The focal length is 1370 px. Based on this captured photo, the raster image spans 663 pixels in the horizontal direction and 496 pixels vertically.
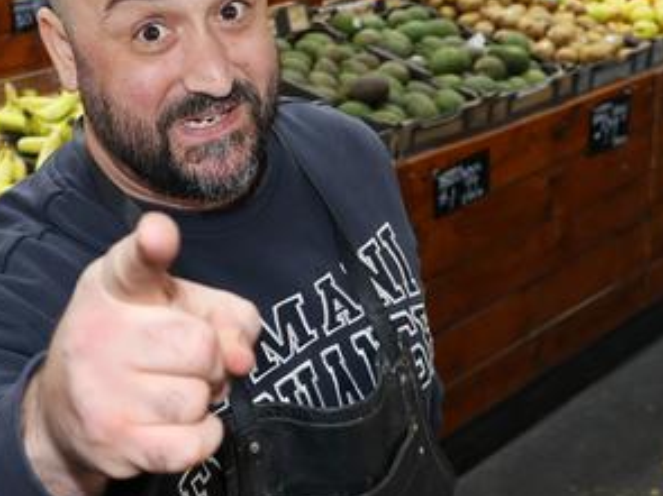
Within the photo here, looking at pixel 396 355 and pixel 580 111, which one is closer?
pixel 396 355

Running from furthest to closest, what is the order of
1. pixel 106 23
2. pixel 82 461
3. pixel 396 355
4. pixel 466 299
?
pixel 466 299 → pixel 396 355 → pixel 106 23 → pixel 82 461

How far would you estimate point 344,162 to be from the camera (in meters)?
1.98

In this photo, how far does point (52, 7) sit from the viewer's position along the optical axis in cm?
168

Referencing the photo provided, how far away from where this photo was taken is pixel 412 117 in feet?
13.1

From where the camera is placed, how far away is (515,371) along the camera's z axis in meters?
4.48

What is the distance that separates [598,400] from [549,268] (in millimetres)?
579

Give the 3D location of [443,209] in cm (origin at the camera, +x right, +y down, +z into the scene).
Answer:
(32, -11, 398)

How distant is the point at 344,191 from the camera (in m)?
1.93

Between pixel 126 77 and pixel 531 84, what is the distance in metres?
2.95

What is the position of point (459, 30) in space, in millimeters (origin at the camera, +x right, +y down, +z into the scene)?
(449, -768, 4880)

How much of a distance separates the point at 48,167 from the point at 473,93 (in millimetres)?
2569

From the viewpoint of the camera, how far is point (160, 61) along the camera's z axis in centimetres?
156

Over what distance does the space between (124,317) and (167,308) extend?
31mm

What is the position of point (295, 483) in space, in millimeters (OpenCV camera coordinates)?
(-46, 297, 1732)

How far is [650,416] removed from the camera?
15.4 ft

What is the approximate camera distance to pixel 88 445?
3.40 feet

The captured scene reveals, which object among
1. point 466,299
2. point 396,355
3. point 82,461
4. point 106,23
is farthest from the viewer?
point 466,299

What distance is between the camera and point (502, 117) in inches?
167

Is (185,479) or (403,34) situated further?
(403,34)

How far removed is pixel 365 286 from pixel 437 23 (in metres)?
3.04

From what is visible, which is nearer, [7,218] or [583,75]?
[7,218]

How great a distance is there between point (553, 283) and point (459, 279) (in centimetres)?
55
